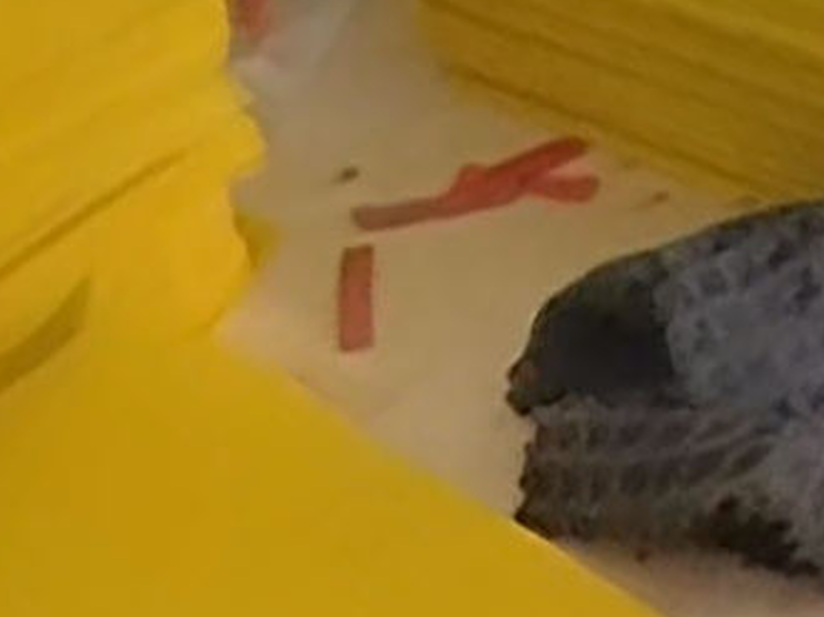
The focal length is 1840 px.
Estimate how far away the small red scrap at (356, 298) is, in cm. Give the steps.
Endpoints: (356, 245), (354, 353)
True size ≈ 3.3 cm
Apparent size = sqrt((356 - 354)^2 + (353 - 245)^2) = 108 px
Depth = focal length * true size / apparent size = 1840 * 3.3 / 108 = 56.2 cm
